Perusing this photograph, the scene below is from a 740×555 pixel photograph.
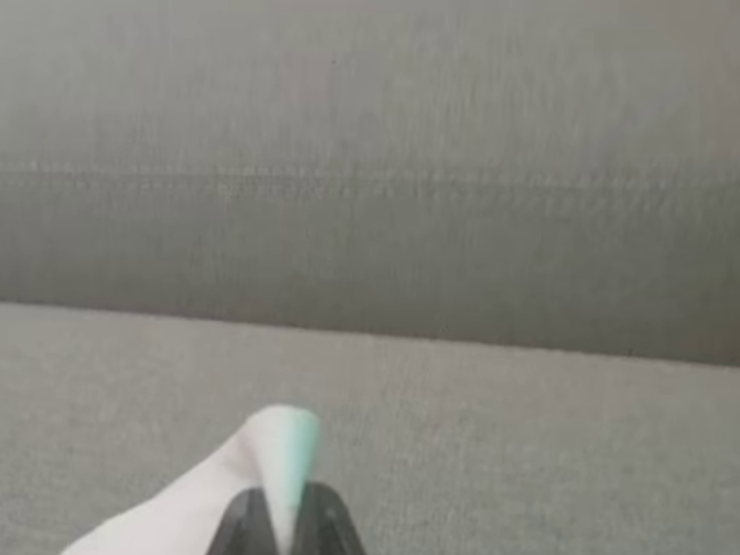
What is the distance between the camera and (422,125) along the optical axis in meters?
0.379

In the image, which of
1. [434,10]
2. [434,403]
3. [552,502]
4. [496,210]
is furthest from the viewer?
[434,10]

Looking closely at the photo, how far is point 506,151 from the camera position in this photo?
0.371m

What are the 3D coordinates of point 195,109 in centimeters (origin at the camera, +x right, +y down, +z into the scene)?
(-8.5, -7.9, 39.7)

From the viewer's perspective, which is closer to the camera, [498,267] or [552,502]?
[552,502]

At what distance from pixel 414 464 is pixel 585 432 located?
0.048m

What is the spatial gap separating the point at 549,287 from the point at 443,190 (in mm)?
64

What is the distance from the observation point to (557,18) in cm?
42.0

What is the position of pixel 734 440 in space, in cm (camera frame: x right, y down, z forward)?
(9.6, 4.3, 21.7)

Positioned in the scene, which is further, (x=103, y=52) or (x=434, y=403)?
(x=103, y=52)

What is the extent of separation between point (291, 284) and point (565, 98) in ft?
0.478

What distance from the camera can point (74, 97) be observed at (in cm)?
41.0

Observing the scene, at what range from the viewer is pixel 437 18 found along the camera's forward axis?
420 millimetres

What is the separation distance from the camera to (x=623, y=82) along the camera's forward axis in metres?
0.391

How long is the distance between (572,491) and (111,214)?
27.5cm

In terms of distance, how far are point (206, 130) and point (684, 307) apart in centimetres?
23.4

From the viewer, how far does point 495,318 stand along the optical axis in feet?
1.238

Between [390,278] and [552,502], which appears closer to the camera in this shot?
[552,502]

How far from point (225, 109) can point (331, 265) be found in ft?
0.295

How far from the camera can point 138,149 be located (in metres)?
0.391

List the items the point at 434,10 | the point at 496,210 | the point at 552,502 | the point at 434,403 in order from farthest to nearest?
the point at 434,10 → the point at 496,210 → the point at 434,403 → the point at 552,502

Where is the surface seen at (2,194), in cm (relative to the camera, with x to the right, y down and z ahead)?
(-18.6, -4.3, 39.9)

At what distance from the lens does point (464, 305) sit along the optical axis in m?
0.378
